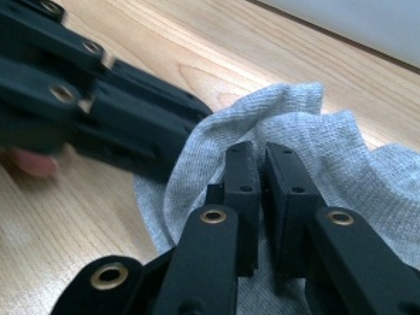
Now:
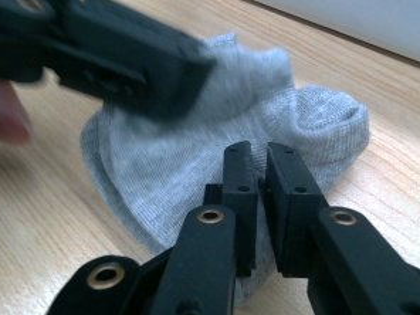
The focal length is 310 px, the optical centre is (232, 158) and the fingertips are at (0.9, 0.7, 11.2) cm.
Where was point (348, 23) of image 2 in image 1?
[395, 46]
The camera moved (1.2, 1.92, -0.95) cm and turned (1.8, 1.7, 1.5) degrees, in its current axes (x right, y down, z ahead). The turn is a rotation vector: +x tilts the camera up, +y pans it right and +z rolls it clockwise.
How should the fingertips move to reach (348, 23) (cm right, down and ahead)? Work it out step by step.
Same point in image 1: (395, 46)
Lens distortion: small
Without the rotation = (395, 46) rotated by (-1.8, -1.7, -1.5) degrees = (379, 54)
Shift in x = 379 − 348 = 31 px
Pixels from centre = 379 − 232 = 147 px
Depth = (focal length × move right − pixels from centre × move ahead) ÷ shift = (310 × 1.2 − 147 × (-0.95)) ÷ 31 = (372 − (-139.65)) ÷ 31 = 511.65 ÷ 31 = 16.5 cm
Right of the camera = (x − centre x) × depth ÷ focal length = (348 − 232) × 16.5 ÷ 310 = 6.2 cm
Down from the camera = (y − centre y) × depth ÷ focal length = (23 − 158) × 16.5 ÷ 310 = -7.2 cm
From the fingertips = (right, down, depth) − fingertips = (6.2, -7.2, 16.5) − (0.9, 0.7, 11.2) = (5.3, -7.9, 5.3) cm
Between the fingers? no
